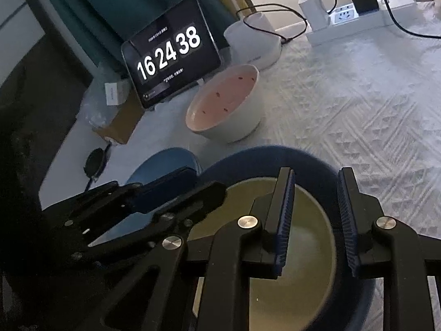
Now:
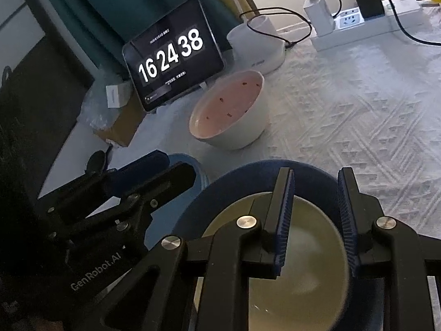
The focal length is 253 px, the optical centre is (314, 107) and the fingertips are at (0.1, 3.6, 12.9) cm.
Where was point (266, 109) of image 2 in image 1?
[262, 103]
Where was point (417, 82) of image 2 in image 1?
[410, 74]
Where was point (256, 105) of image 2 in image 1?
[251, 99]
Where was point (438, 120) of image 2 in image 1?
[431, 110]
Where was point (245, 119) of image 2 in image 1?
[240, 112]
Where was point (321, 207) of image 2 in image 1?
[310, 191]
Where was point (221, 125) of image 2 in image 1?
[217, 118]
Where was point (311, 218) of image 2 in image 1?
[302, 204]
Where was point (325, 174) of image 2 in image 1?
[314, 157]
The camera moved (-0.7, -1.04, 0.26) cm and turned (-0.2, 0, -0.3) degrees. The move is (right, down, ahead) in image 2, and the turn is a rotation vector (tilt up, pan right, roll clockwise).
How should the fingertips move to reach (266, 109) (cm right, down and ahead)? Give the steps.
Match in image 1: (262, 103)
Lens distortion: small
Without the rotation = (262, 103) rotated by (0.2, 0, 0.3) degrees = (262, 102)
Shift in y = 102 - 109 = -7 px, too small to triangulate
Depth ≈ 31.1 cm
Right of the camera = (x - centre x) × depth / focal length = (266 - 314) × 31.1 / 253 = -5.9 cm
Down from the camera = (y - centre y) × depth / focal length = (109 - 107) × 31.1 / 253 = 0.2 cm
From the fingertips = (right, down, depth) - fingertips = (-5.9, 0.2, 31.1) - (0.1, 3.6, 12.9) = (-6.0, -3.4, 18.2) cm
Is that point where the fingertips would close? no
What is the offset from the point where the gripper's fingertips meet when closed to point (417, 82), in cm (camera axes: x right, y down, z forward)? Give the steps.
Match in image 1: (410, 74)
Lens distortion: small
Without the rotation = (410, 74) rotated by (0.2, 0, 0.3) degrees = (410, 74)
Shift in y = 74 - 82 = -8 px, too small to triangulate
Depth ≈ 28.0 cm
Right of the camera ≈ 12.1 cm
Down from the camera ≈ -3.0 cm
From the fingertips = (right, down, depth) - fingertips = (12.1, -3.0, 28.0) - (0.1, 3.6, 12.9) = (12.0, -6.6, 15.1) cm
Is that point where the fingertips would close? no
